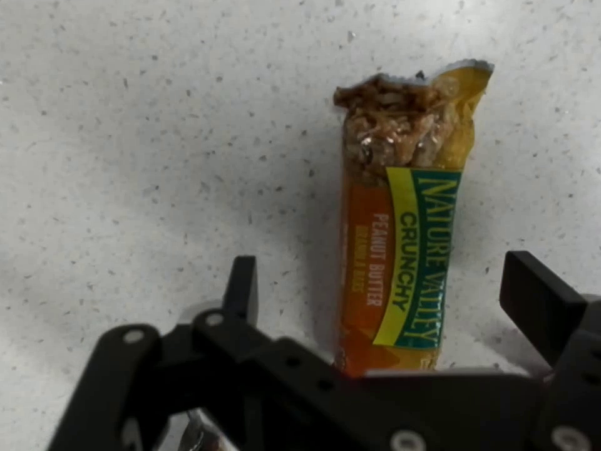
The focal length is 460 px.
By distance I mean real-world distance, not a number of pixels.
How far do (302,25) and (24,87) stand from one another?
0.116m

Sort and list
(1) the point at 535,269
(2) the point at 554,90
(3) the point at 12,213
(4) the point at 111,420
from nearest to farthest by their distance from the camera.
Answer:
(4) the point at 111,420
(1) the point at 535,269
(2) the point at 554,90
(3) the point at 12,213

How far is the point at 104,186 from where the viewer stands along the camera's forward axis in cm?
19.3

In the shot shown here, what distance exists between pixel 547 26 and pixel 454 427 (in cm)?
13.9

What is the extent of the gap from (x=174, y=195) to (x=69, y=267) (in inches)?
2.47

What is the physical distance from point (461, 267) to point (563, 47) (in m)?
0.086

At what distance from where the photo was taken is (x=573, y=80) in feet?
0.523

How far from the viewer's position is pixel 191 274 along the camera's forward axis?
19.9 centimetres

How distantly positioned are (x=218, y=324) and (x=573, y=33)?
0.491ft

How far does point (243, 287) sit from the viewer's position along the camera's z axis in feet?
0.433

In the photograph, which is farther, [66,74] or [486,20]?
[66,74]

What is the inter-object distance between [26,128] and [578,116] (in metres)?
0.215

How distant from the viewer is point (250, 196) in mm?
186

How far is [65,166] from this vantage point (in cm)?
19.2

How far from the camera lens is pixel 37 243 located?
0.205 metres

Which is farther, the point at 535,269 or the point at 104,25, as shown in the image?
the point at 104,25

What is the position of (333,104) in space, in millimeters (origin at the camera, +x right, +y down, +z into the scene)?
(13, -45, 172)

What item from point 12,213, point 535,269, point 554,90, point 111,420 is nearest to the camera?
point 111,420

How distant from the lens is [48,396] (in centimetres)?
22.9

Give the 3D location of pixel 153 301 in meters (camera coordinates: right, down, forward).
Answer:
(-0.066, 0.034, 0.206)

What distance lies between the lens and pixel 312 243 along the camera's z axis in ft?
0.618

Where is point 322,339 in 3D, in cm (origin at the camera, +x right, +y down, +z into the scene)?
(1.0, 5.0, 20.0)

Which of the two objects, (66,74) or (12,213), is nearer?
(66,74)
